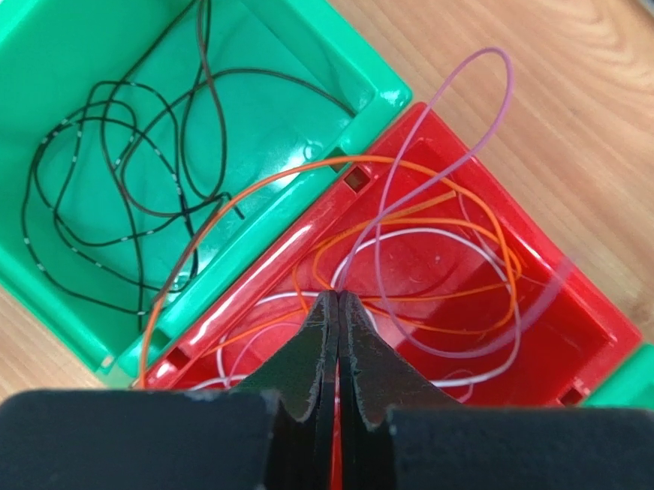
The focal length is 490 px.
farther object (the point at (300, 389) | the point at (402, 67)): the point at (402, 67)
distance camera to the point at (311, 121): 24.0 centimetres
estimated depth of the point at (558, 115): 24.1 centimetres
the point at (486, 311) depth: 24.5 centimetres
